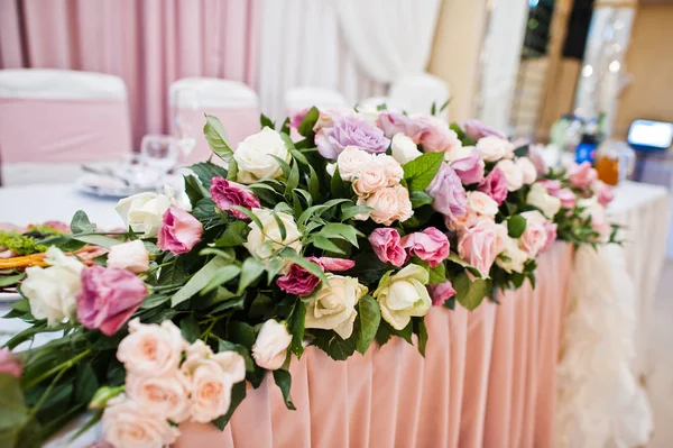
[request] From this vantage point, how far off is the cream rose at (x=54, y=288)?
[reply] Approx. 27.8 in
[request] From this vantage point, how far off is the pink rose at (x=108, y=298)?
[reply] Approx. 26.8 in
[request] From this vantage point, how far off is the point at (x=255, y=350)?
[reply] Approx. 30.4 in
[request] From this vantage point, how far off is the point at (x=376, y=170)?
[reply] Approx. 34.3 in
